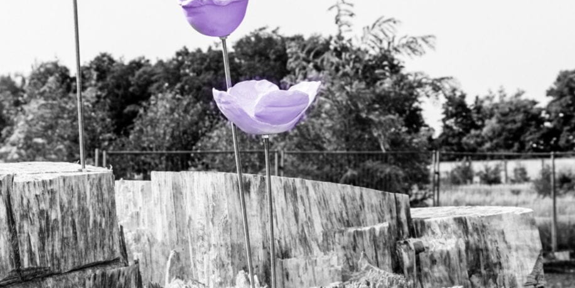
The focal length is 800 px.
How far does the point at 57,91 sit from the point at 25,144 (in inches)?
50.9

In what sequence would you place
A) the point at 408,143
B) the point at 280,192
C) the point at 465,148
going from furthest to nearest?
the point at 465,148 → the point at 408,143 → the point at 280,192

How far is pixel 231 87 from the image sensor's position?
3.05 m

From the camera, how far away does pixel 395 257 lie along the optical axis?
4.15 meters

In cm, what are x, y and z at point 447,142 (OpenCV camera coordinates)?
(443, -4, 2211)

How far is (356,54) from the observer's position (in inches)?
472

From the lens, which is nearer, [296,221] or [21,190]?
[21,190]

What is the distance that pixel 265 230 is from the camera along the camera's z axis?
12.8 feet

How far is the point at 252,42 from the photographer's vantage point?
23149 mm

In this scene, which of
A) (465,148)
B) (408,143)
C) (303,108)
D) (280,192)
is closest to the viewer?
(303,108)

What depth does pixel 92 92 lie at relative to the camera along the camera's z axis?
15.1 meters

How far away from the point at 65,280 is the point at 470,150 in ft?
66.7

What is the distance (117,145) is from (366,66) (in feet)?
14.5

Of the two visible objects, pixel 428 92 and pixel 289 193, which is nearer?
pixel 289 193

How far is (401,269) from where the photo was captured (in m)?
4.15

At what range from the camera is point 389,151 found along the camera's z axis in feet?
33.8

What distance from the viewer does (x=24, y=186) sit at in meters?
3.18

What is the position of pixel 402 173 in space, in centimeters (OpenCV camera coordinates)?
(152, 39, 1058)

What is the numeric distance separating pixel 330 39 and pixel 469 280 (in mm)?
8382

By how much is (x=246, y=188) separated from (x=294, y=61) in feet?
28.6

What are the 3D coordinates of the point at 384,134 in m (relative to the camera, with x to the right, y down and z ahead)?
(1.35, -0.14, 11.13)

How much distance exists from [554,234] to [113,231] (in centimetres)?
965
